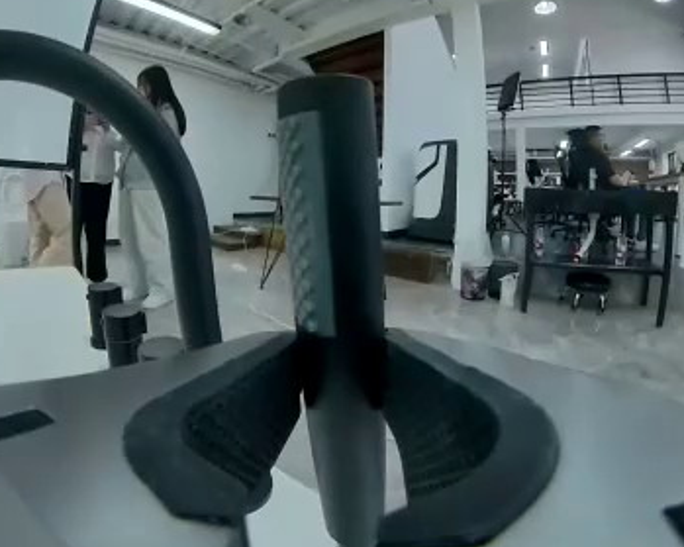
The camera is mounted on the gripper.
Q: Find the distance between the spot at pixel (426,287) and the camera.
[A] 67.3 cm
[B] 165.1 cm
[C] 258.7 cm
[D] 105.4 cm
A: [C] 258.7 cm
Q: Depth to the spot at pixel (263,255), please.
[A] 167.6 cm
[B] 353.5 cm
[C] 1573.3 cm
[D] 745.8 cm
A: [B] 353.5 cm
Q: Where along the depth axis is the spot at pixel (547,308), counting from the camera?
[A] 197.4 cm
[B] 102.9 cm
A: [A] 197.4 cm
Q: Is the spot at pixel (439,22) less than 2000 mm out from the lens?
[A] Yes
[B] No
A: [B] No
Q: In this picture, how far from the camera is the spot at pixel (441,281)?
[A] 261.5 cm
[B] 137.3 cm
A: [A] 261.5 cm
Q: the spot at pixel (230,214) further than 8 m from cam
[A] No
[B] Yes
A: [A] No
